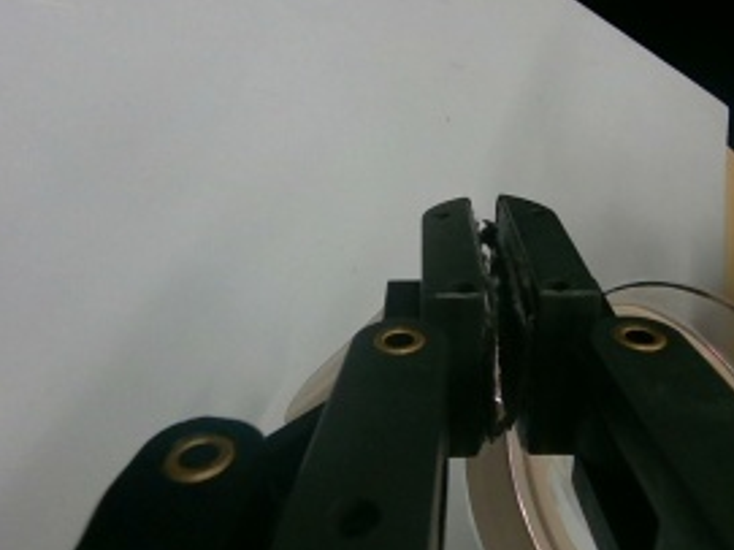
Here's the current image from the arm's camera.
The spot at (90, 459) is at a depth of seventeen centimetres.
The distance from the camera to the spot at (348, 109) comes out to twenty-seven centimetres.
The distance from the spot at (90, 459) to the spot at (242, 448) is twelve centimetres.
The spot at (448, 107) appears at a camera distance of thirty centimetres.
The spot at (608, 269) lies at roughly twenty-eight centimetres from the camera.
